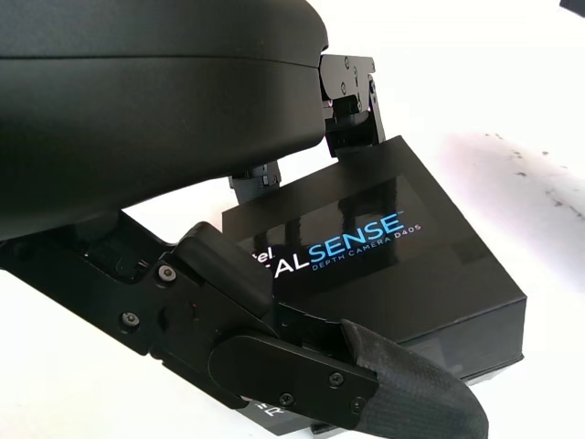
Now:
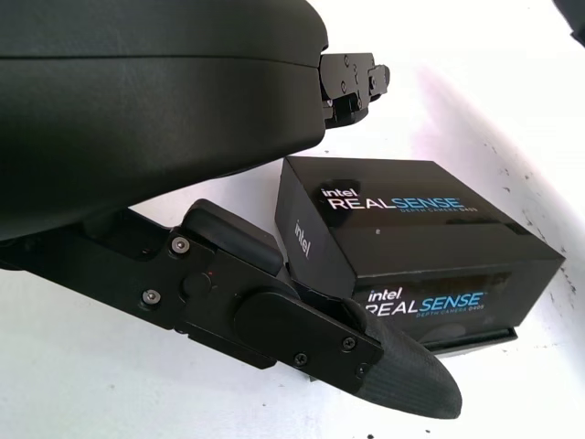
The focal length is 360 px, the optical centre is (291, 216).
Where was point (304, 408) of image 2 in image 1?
out of view
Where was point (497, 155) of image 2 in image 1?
[502, 142]
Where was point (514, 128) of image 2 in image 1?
[518, 105]
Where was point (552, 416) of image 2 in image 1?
out of view
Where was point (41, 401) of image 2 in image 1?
out of view
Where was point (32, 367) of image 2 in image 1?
out of view
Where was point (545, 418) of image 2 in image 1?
out of view
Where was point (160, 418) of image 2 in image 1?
out of view
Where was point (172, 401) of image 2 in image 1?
out of view
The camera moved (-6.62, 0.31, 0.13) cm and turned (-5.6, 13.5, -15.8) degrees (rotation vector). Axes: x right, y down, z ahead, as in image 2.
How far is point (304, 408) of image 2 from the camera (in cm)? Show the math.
Match in image 1: out of view, so can't triangulate
Depth by eye ≈ 16.4 cm
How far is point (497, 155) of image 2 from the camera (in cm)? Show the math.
Match in image 1: (502, 142)
Lens distortion: small
Corrected for the turn = (502, 142) rotated by (5.6, -13.5, 15.8) degrees = (419, 159)
Disparity in x = 419 − 497 = -78 px
Pixels from centre = 419 − 291 = 128 px
Depth = (focal length × move right − pixels from centre × move ahead) ÷ disparity = (360 × (-6.62) − 128 × 0.13) ÷ (-78) = (-2383.2 − 16.64) ÷ (-78) = -2399.84 ÷ (-78) = 30.8 cm
